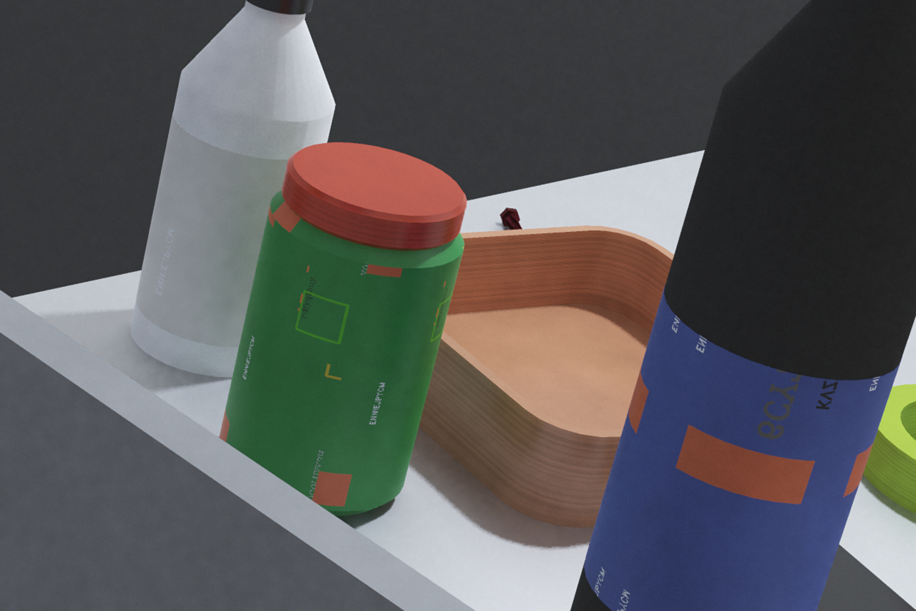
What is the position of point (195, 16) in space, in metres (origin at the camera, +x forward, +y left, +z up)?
(3.669, 0.381, 0.420)

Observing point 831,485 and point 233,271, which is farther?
point 233,271

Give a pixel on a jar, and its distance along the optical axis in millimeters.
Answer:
(346, 322), 977 millimeters

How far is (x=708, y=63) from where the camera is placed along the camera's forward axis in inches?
159.03

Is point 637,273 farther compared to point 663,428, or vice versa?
point 637,273

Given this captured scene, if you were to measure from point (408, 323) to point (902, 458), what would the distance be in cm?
28.1

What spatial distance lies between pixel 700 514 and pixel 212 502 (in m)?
0.199

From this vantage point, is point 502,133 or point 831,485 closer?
point 831,485

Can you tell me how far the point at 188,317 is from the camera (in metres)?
1.098

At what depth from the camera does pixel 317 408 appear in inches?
39.08

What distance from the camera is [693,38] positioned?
4.145 meters

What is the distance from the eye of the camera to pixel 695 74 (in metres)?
3.969

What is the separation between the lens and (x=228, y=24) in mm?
1076

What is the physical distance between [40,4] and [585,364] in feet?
8.150

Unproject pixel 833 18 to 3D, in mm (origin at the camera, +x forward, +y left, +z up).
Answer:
(844, -125, 96)

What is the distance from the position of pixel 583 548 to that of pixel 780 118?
266 mm

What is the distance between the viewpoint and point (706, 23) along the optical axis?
4242 millimetres

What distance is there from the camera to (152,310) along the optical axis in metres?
1.107
